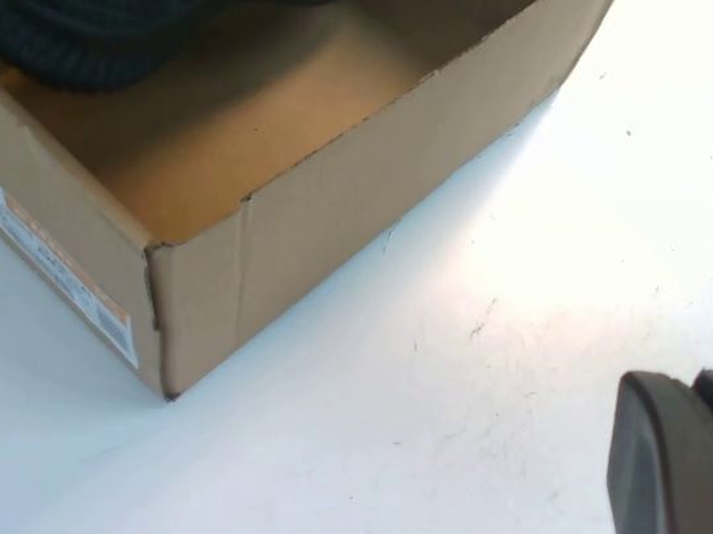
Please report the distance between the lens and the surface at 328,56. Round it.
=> 49cm
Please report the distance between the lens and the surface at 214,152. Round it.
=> 44cm
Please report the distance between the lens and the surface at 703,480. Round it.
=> 8cm
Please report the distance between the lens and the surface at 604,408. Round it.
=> 40cm
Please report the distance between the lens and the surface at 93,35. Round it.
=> 35cm
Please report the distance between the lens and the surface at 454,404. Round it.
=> 39cm
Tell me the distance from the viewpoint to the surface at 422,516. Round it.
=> 36cm
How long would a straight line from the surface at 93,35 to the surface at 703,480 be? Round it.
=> 33cm
